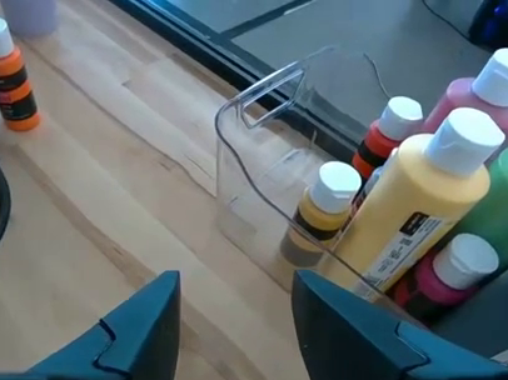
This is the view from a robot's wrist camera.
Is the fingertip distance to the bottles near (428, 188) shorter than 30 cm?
Yes.
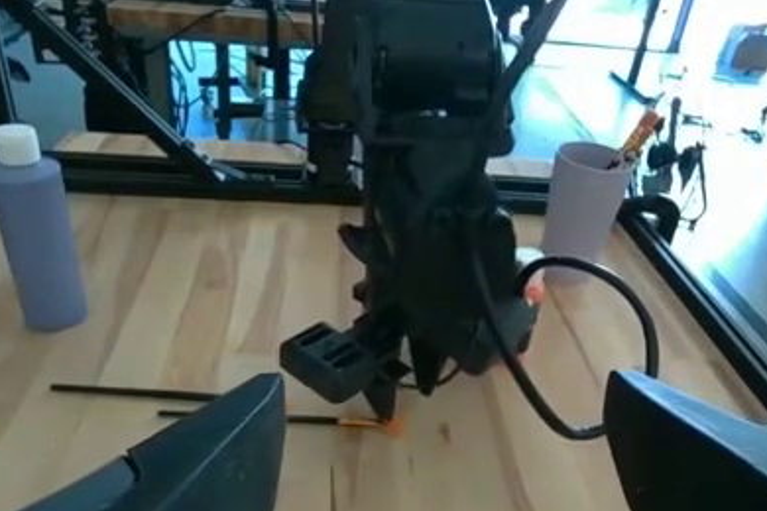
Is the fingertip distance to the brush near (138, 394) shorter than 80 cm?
Yes.
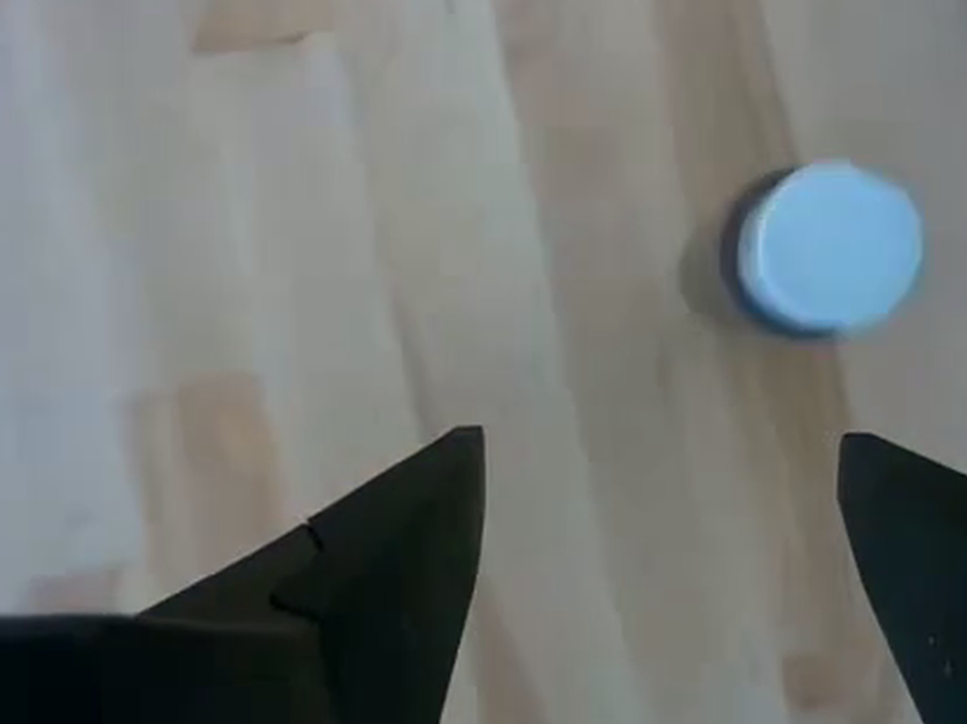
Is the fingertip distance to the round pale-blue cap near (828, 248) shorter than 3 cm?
No.
